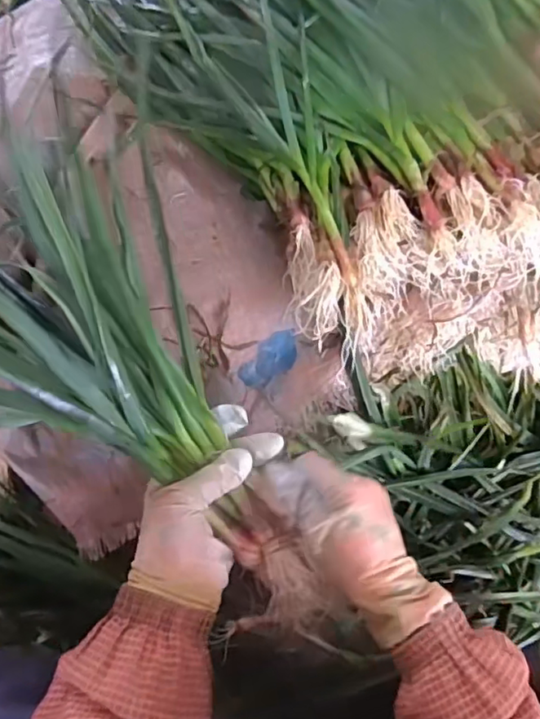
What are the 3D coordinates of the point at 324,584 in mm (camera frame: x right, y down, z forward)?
(38, 157, 403)

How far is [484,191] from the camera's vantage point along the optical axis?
48.8cm

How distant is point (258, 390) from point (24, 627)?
1.067ft

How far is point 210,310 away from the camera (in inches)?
20.46

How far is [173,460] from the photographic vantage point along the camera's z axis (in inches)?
16.58

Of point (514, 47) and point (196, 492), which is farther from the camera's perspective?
point (514, 47)

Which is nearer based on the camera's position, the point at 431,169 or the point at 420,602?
the point at 420,602

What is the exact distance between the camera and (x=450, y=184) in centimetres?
49.6

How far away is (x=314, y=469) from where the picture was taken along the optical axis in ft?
1.335

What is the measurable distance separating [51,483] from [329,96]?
0.420m

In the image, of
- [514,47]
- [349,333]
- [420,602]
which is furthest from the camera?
[514,47]

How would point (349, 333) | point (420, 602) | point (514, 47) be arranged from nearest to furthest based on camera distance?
1. point (420, 602)
2. point (349, 333)
3. point (514, 47)

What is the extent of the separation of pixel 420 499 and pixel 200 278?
310mm

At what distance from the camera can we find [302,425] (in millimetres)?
538

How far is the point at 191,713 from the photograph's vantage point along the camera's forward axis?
348mm

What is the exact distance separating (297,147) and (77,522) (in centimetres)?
37.2

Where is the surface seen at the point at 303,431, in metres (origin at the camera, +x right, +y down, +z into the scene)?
(0.032, 0.067, 0.538)

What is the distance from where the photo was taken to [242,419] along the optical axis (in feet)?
1.405

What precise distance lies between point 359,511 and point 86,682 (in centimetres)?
19.7

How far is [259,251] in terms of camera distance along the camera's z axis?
55.4 centimetres

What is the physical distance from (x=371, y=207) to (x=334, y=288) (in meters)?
0.081

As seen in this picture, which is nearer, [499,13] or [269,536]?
[269,536]

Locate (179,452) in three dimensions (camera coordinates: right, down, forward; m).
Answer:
(-0.066, 0.068, 0.421)
